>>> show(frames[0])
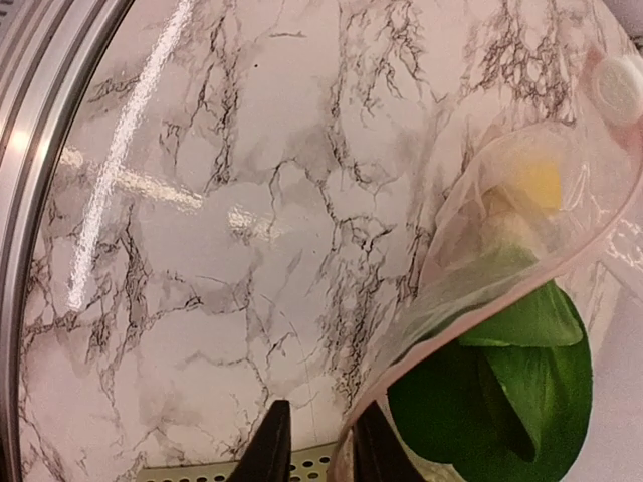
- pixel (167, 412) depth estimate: 23 cm.
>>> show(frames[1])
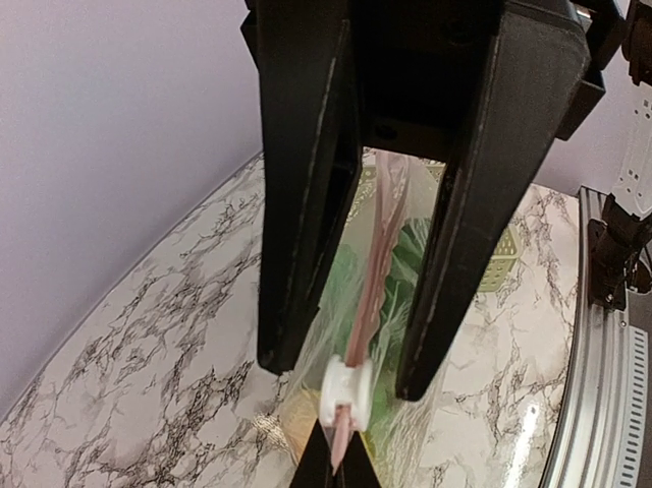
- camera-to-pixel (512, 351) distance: 39 cm.
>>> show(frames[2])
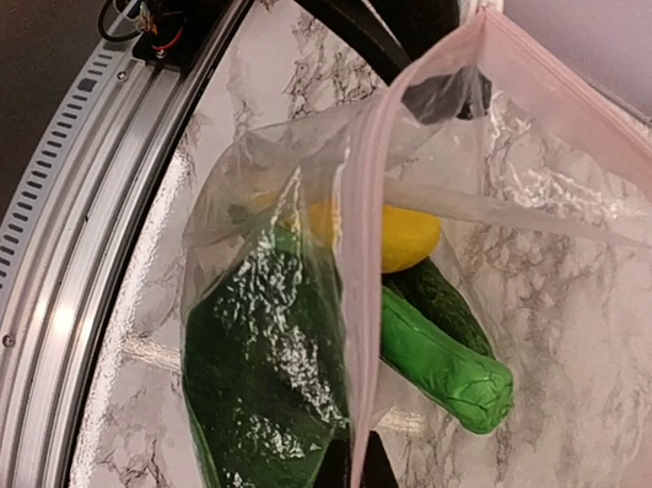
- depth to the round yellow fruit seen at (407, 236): 22 cm.
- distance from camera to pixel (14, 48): 36 cm.
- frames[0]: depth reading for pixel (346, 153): 25 cm.
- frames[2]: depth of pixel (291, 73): 42 cm.
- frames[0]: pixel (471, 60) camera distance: 27 cm.
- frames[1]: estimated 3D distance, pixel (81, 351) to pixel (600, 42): 66 cm.
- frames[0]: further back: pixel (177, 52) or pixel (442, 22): Pixel (442, 22).
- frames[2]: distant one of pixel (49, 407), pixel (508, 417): Pixel (508, 417).
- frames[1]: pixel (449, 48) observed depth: 7 cm.
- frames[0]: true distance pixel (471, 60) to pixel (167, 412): 40 cm.
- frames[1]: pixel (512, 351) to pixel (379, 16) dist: 44 cm.
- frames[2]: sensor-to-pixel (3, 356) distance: 29 cm.
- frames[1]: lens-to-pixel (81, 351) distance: 45 cm.
